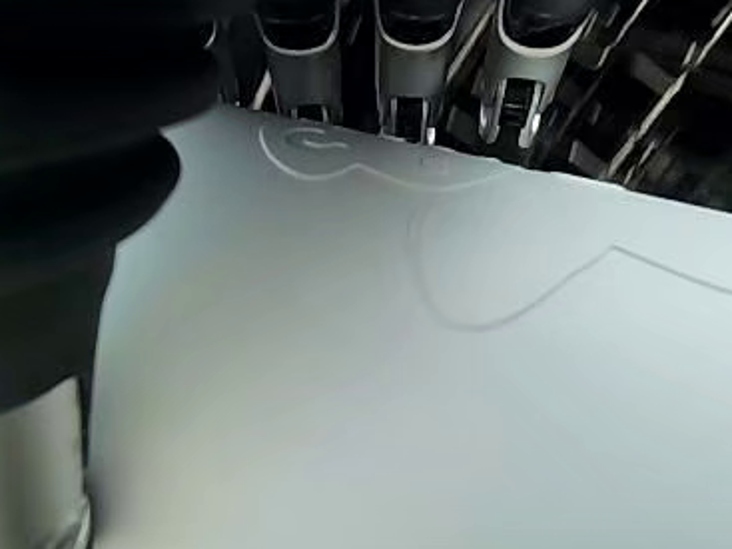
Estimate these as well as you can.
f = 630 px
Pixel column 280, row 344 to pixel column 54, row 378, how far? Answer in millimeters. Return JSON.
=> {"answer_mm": 36}
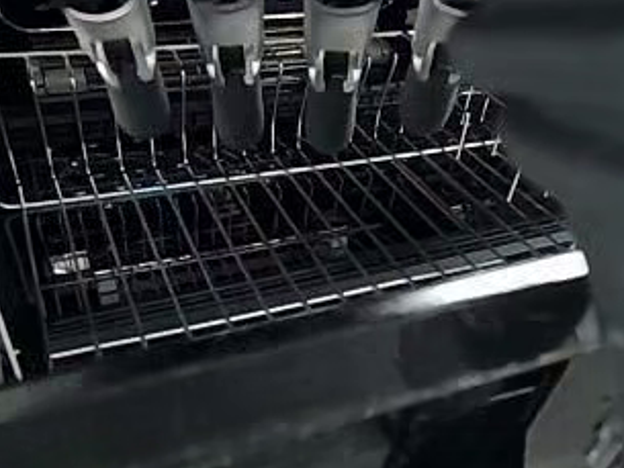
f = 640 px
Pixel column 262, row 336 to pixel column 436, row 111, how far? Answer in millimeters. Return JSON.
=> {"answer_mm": 103}
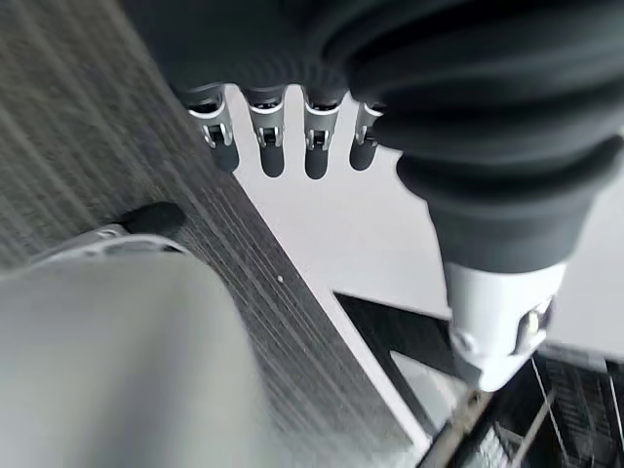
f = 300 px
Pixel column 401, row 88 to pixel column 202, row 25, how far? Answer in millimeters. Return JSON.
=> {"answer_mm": 44}
